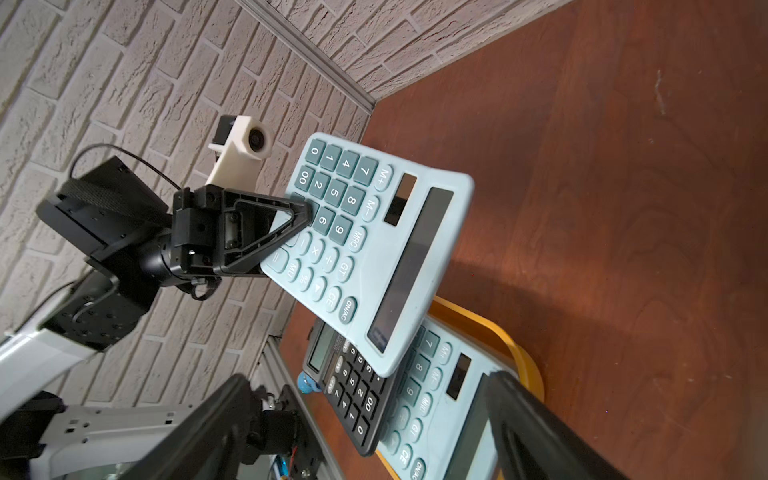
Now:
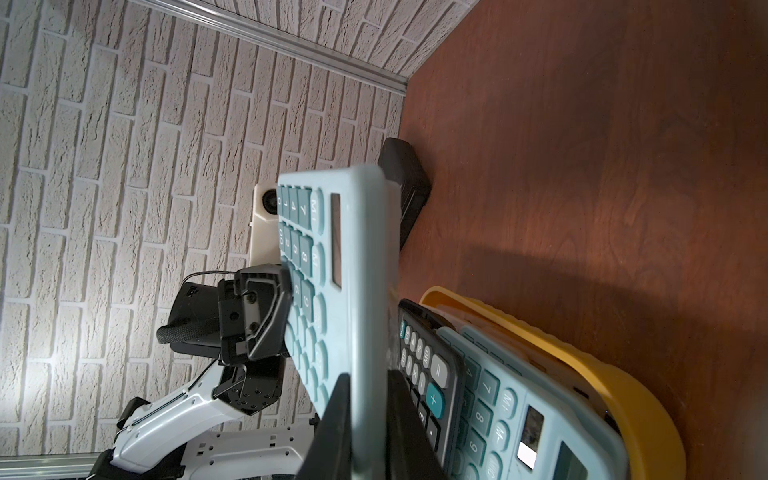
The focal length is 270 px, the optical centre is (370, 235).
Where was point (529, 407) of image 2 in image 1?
[461, 354]
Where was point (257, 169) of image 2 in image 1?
[207, 127]
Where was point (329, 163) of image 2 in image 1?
[286, 149]
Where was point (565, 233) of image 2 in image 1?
[490, 248]
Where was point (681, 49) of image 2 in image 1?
[575, 144]
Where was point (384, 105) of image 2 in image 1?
[349, 115]
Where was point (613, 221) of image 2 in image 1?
[522, 243]
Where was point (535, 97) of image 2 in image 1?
[483, 148]
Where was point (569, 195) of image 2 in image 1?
[496, 221]
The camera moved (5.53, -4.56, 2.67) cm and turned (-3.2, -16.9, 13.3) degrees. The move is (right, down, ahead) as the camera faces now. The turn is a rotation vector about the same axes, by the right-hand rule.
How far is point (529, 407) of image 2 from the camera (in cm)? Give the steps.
Same point in image 1: (461, 354)
Lens distortion: small, but non-square pixels can throw off triangulation
Estimated depth ~ 16.3 cm
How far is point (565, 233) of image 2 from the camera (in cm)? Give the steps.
Same point in image 1: (490, 248)
Lens distortion: small
Without the rotation = (490, 248) rotated by (3.2, 16.9, -13.3) degrees = (601, 190)
Shift in y = 190 - 233 = -43 px
Pixels from centre = 190 - 235 = -45 px
Depth = (focal length * move down - pixels from centre * move ahead) / shift = (270 * (-4.56) - (-45) * 2.67) / (-43) = (-1231.2 - (-120.15)) / (-43) = -1111.05 / (-43) = 25.8 cm
